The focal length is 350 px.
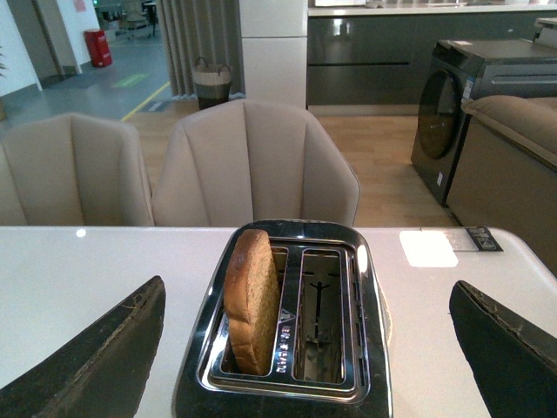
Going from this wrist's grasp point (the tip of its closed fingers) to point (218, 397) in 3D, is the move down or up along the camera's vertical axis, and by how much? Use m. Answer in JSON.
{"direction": "down", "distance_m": 0.098}

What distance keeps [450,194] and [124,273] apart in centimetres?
190.1

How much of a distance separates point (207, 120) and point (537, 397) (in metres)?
0.838

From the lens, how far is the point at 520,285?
0.579 m

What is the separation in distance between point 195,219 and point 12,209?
0.454 meters

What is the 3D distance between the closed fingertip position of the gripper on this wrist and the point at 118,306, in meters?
0.050

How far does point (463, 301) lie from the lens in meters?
0.094

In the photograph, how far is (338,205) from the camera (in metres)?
0.860

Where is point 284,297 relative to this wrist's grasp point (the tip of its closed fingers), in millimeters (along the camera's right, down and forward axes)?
(-3, 50, 197)

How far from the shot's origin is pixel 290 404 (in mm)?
220

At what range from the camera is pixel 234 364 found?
0.271 metres

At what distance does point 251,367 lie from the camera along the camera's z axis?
272mm

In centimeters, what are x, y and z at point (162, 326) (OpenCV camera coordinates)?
(-3.4, 3.3, 10.0)

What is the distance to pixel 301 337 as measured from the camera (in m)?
0.307

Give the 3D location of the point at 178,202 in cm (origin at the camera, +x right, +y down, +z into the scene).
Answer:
(-22.9, -2.5, 79.7)

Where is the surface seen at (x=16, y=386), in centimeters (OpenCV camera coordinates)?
(-4.7, 3.1, 6.1)

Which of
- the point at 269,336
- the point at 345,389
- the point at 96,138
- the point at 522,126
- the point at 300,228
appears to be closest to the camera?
the point at 345,389

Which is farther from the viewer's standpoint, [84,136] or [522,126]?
[522,126]

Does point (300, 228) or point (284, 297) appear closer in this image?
point (284, 297)

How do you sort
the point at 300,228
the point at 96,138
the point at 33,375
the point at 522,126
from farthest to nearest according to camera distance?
the point at 522,126, the point at 96,138, the point at 300,228, the point at 33,375

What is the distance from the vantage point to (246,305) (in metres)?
0.257

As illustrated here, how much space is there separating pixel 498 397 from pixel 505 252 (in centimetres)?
67.7

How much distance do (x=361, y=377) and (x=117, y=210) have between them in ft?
2.462

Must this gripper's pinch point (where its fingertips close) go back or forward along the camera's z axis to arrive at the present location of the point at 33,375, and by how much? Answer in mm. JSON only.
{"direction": "back", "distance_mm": 37}

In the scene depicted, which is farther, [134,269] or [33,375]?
[134,269]

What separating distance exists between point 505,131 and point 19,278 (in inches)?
67.56

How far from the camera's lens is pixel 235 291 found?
0.256 meters
